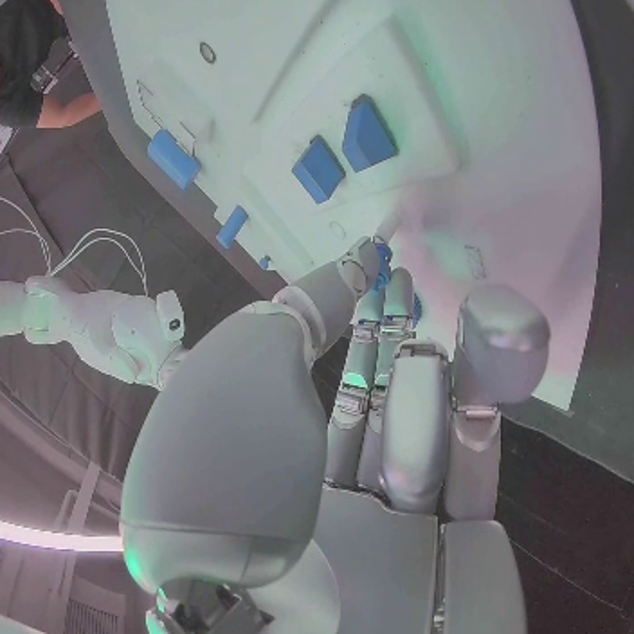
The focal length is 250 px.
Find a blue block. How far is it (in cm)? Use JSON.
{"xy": [368, 141], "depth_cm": 7.8}
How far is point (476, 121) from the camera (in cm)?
6.0
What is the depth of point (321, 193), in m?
0.113
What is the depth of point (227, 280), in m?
1.211
